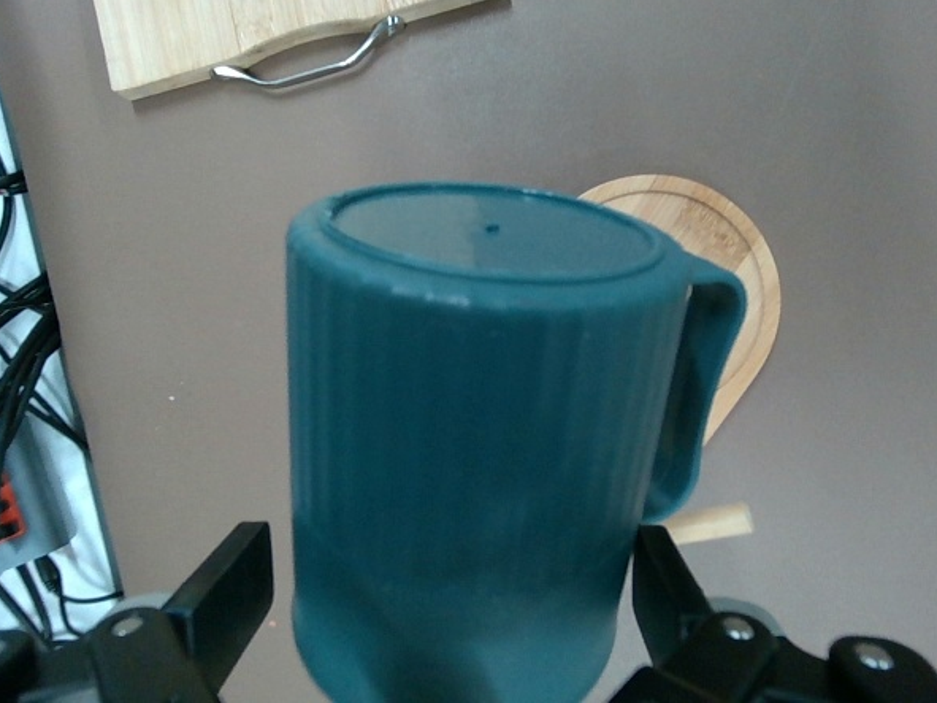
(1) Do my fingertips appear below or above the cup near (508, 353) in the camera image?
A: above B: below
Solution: B: below
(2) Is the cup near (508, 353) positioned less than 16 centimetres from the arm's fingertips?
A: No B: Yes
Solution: B: Yes
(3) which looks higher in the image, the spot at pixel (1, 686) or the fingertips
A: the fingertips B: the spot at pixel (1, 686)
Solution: A: the fingertips
